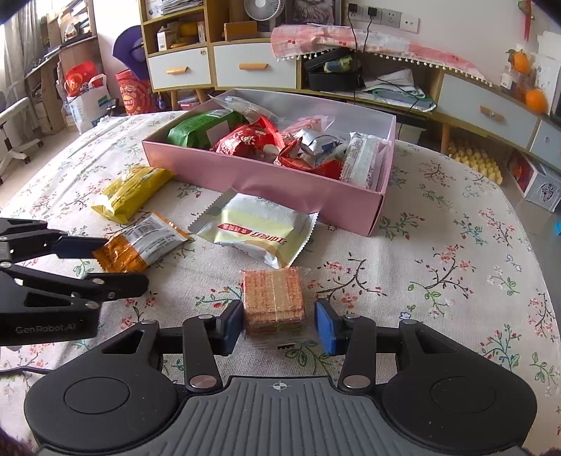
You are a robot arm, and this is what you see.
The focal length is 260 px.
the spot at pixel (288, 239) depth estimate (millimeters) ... 194
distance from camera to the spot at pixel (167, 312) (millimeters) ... 165
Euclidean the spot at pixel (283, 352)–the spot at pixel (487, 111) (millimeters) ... 1100
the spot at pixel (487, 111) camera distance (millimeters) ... 669
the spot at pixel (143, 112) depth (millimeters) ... 1246
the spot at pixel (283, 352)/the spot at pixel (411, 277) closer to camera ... spot at pixel (283, 352)
